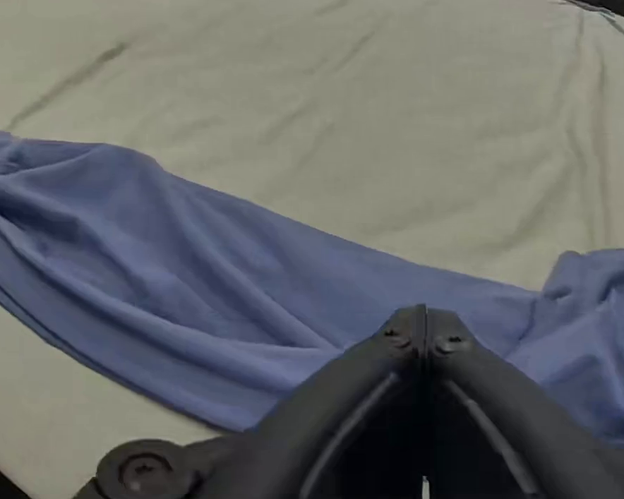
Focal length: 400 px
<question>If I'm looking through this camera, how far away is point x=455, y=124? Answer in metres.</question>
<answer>0.349 metres</answer>
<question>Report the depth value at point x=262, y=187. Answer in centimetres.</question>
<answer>29.4 centimetres</answer>
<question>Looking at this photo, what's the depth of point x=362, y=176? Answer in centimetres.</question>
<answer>30.3 centimetres</answer>
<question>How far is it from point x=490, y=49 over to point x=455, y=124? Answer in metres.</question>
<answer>0.222 metres</answer>
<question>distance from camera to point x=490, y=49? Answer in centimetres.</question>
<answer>46.6 centimetres</answer>
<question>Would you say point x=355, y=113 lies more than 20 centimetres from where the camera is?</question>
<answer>yes</answer>
